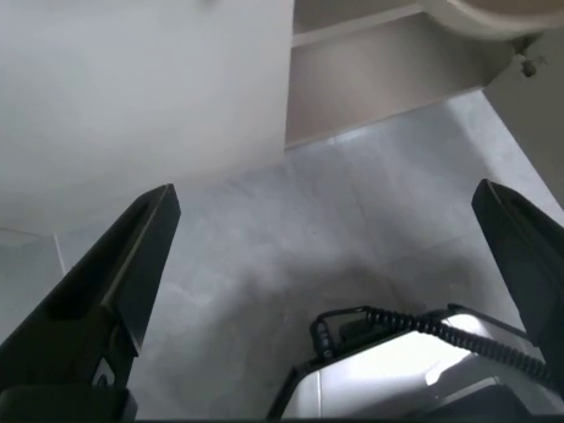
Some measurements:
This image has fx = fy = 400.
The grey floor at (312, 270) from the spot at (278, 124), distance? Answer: I'd say 331mm.
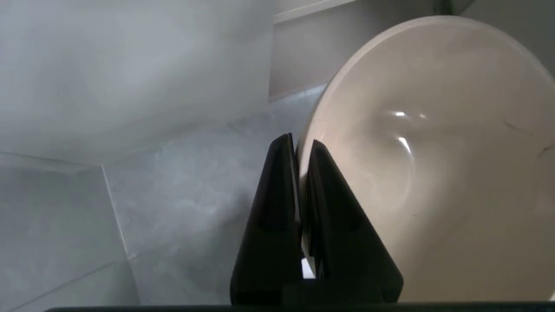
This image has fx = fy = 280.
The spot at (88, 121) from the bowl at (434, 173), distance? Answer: I'd say 425mm.
